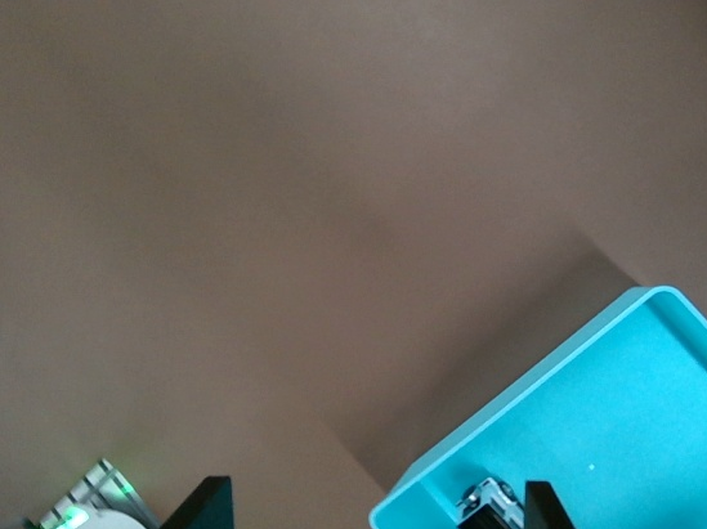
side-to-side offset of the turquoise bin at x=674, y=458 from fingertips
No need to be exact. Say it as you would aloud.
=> right twenty-six centimetres
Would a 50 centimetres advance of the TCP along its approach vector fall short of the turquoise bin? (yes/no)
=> no
